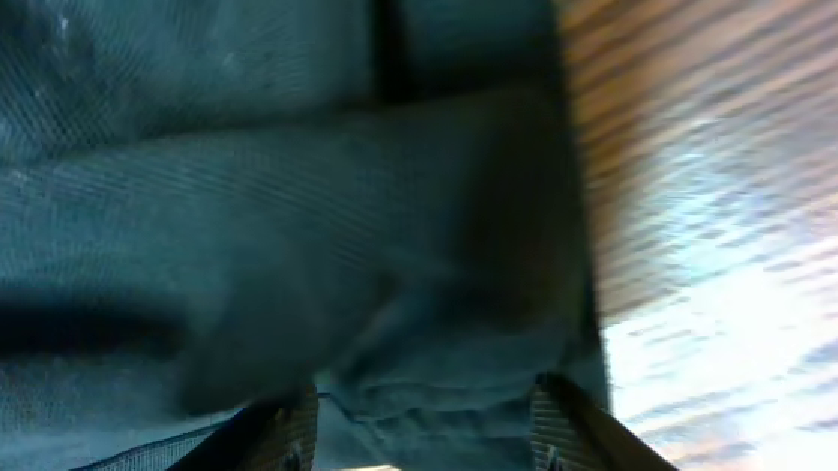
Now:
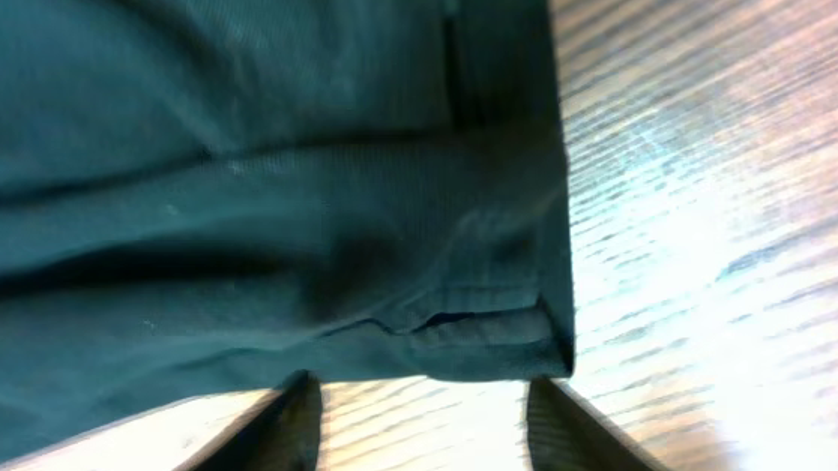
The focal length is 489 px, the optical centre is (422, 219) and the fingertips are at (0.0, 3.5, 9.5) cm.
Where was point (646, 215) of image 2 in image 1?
[690, 274]
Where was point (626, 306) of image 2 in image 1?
[659, 396]
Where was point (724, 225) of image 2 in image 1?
[809, 295]
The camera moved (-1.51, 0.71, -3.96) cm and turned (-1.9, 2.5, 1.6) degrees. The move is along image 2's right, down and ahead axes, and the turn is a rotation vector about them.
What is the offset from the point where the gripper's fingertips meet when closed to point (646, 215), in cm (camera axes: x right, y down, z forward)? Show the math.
Same point in image 1: (690, 274)
Lens distortion: small
With the camera's turn undone = (690, 274) rotated by (1.9, -2.5, -1.6) degrees = (663, 250)
Shift in y = 250 - 215 = 35 px
Pixels from centre = 250 - 219 = 31 px
Depth = (focal length * move down - pixels from centre * move ahead) / shift = (489 * 0.71 - 31 * (-3.96)) / 35 = (347.19 - (-122.76)) / 35 = 469.95 / 35 = 13.4 cm
Right of the camera = (x - centre x) * depth / focal length = (646 - 422) * 13.4 / 489 = 6.1 cm
Down from the camera = (y - centre y) * depth / focal length = (215 - 219) * 13.4 / 489 = -0.1 cm
From the fingertips = (right, down, depth) - fingertips = (6.1, -0.1, 13.4) - (0.0, 3.5, 9.5) = (6.1, -3.6, 3.9) cm
If I closed now, would that point be between the fingertips? no
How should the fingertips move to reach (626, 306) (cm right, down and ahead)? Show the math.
Same point in image 1: (659, 396)
Lens distortion: small
With the camera's turn undone = (659, 396) rotated by (1.9, -2.5, -1.6) degrees = (635, 368)
Shift in y = 368 - 306 = 62 px
Pixels from centre = 368 - 219 = 149 px
Depth = (focal length * move down - pixels from centre * move ahead) / shift = (489 * 0.71 - 149 * (-3.96)) / 62 = (347.19 - (-590.04)) / 62 = 937.23 / 62 = 15.1 cm
Right of the camera = (x - centre x) * depth / focal length = (626 - 422) * 15.1 / 489 = 6.3 cm
Down from the camera = (y - centre y) * depth / focal length = (306 - 219) * 15.1 / 489 = 2.7 cm
From the fingertips = (right, down, depth) - fingertips = (6.3, 2.7, 15.1) - (0.0, 3.5, 9.5) = (6.3, -0.8, 5.6) cm
If I closed now, would that point be between the fingertips? no
